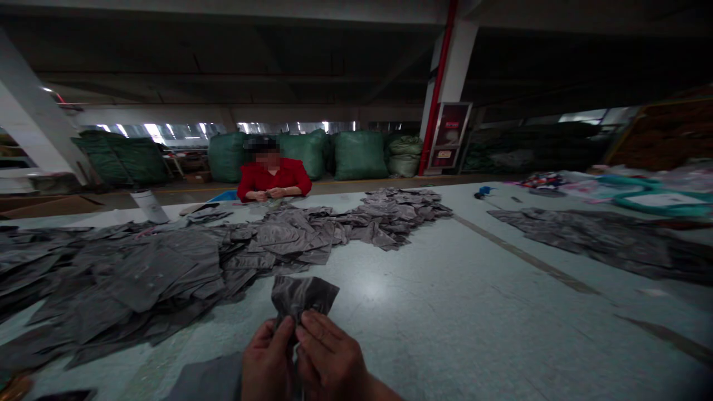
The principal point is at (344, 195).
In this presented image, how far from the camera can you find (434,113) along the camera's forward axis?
13.987ft

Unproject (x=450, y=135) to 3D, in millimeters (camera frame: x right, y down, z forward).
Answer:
(3010, -2250, 4849)

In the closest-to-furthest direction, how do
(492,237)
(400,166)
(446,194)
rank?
(492,237) < (446,194) < (400,166)

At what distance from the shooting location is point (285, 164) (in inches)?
46.57

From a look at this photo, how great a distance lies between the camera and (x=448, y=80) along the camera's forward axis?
373.3 cm

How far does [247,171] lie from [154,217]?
55.9 cm

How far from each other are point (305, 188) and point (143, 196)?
798mm

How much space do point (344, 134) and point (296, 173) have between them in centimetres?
419.1

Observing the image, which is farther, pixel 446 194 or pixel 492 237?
pixel 446 194

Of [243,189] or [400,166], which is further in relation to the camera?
[400,166]

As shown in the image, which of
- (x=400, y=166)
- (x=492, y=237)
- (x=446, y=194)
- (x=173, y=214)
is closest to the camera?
(x=492, y=237)

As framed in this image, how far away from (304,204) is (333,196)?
0.741 feet

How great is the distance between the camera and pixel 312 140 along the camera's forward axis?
4.447 meters

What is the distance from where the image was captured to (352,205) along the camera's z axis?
3.421ft

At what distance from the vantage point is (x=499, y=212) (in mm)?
901

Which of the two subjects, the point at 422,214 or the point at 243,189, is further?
the point at 243,189

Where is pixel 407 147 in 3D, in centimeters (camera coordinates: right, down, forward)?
(179.5, -179.8, 484.0)

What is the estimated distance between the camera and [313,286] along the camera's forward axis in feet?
0.964

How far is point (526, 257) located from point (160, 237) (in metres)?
1.116

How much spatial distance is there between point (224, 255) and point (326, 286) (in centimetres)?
32.9

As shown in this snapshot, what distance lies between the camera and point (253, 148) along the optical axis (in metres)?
1.107

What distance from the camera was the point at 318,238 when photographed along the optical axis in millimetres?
628

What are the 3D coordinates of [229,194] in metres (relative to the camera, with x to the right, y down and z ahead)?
(-1.322, -0.012, 1.955)
